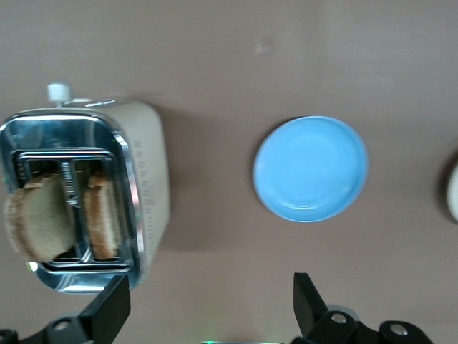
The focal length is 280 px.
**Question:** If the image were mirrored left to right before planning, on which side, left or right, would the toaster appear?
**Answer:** right

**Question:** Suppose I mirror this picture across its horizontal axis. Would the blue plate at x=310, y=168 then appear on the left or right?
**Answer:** right

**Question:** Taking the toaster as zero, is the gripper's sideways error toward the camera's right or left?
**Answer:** right

